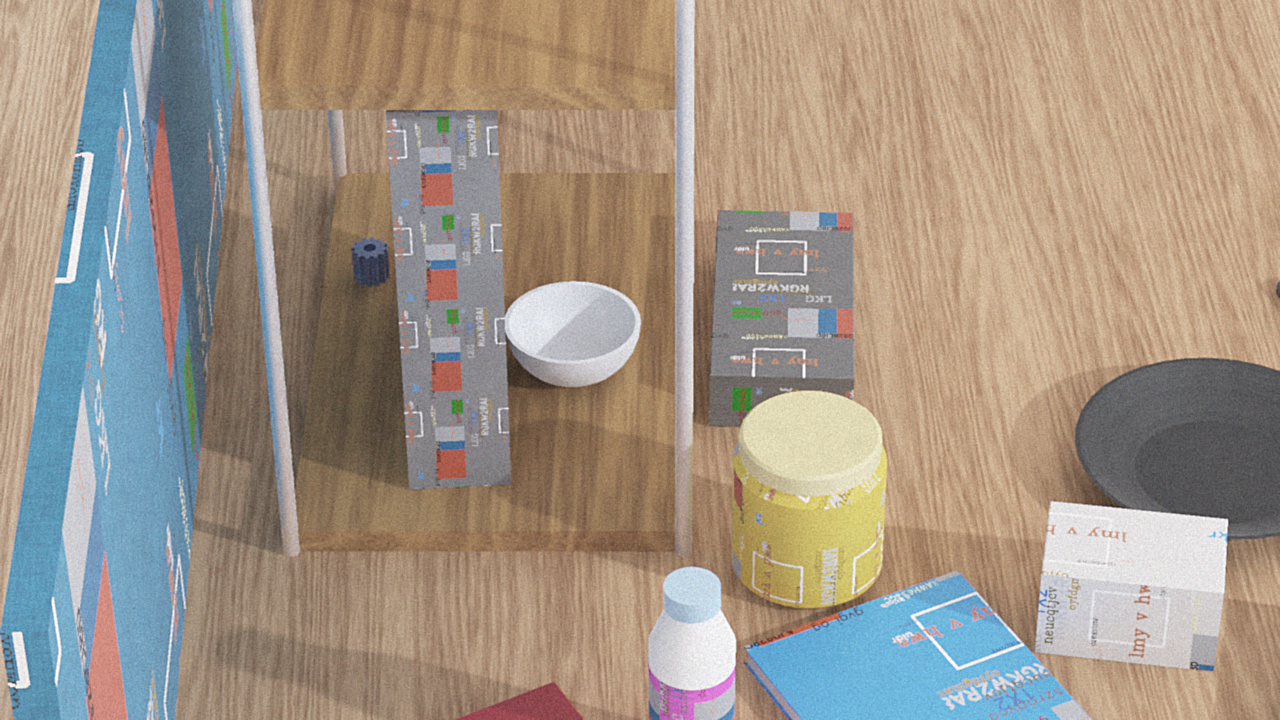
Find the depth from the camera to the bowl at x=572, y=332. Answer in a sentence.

Measured from the camera, the bowl at x=572, y=332 is 2.14 m away.

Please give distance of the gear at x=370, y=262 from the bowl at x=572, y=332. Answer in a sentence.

The distance of the gear at x=370, y=262 from the bowl at x=572, y=332 is about 0.14 m.

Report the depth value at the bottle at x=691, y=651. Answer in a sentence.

Along the camera's viewing axis, the bottle at x=691, y=651 is 1.79 m out.

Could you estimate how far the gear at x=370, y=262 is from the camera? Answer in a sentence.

By my estimate, the gear at x=370, y=262 is 2.18 m from the camera.

